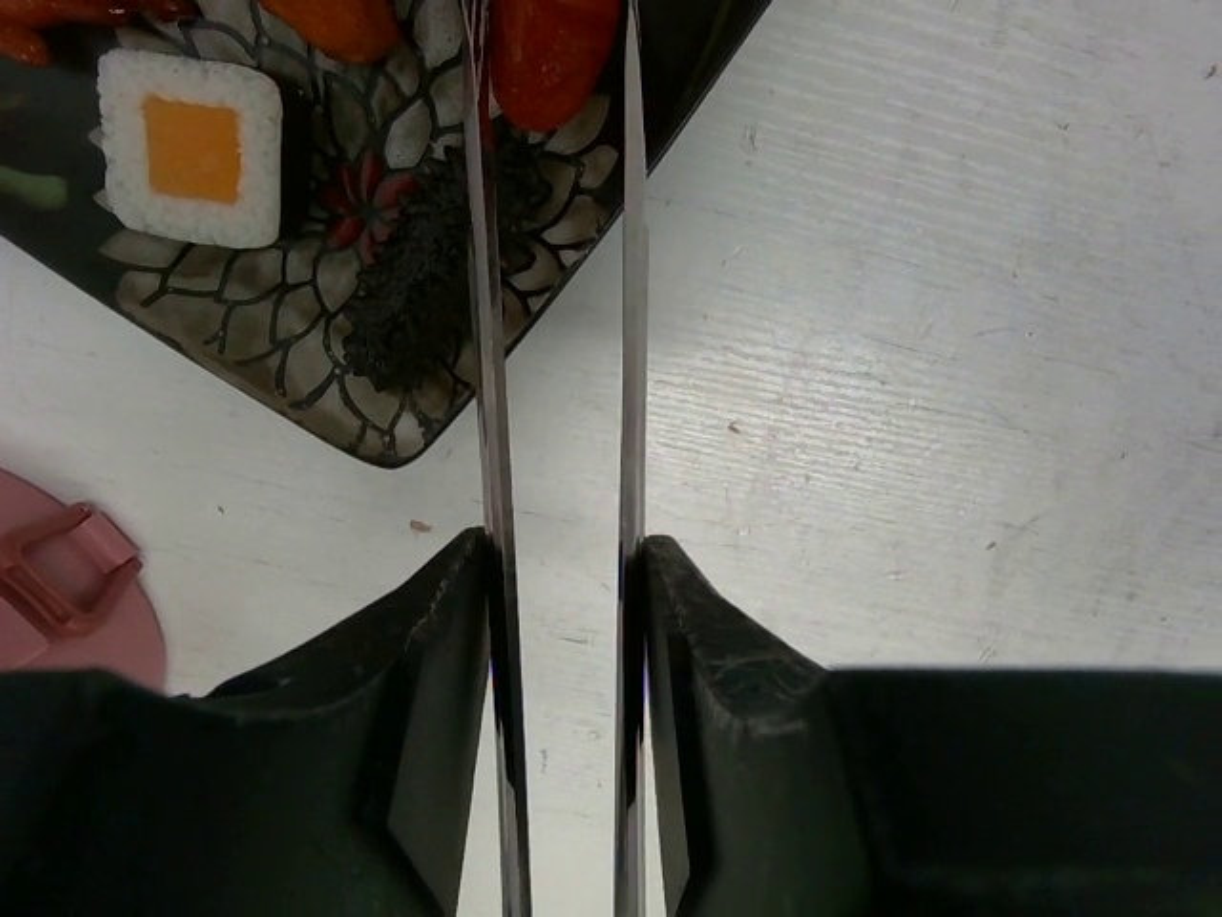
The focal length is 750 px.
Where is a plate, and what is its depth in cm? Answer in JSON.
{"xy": [382, 392], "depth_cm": 20.6}
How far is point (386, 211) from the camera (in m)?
0.195
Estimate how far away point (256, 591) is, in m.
0.262
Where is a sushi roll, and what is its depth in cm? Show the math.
Location: (188, 146)
Opposite edges: (186, 240), (193, 60)
Size in the image = √((193 - 186)² + (240 - 60)²) = 180 px
Real size ≈ 3.9 cm
Depth = focal length · real size / size in the image = 750 · 3.9 / 180 = 16.2 cm
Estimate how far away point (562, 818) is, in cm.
30.5
